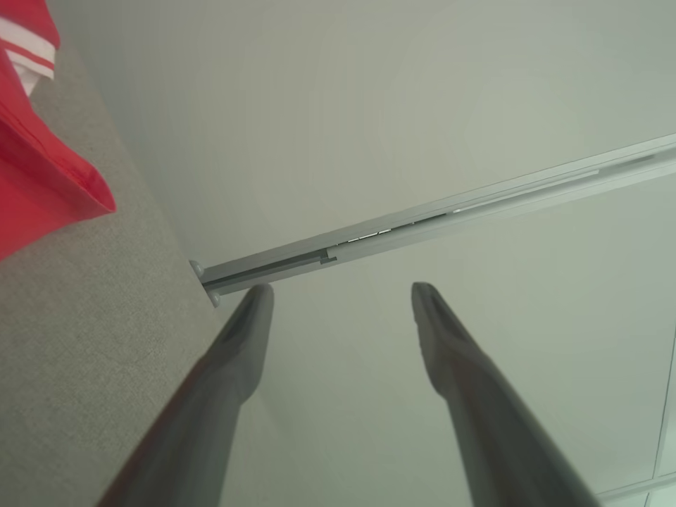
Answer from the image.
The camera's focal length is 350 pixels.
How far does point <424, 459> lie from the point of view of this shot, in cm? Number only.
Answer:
94.2
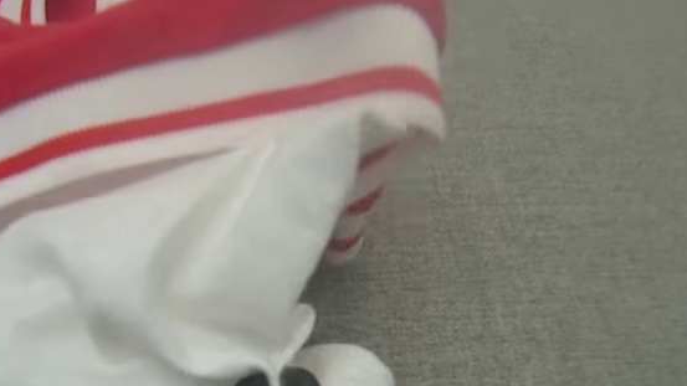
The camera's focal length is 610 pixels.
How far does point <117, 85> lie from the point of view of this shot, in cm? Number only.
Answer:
9.8
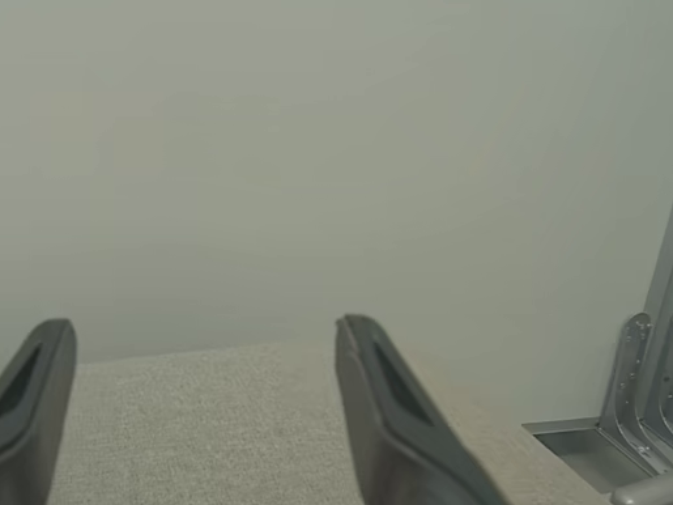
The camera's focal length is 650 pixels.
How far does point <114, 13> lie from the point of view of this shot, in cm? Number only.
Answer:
59.1
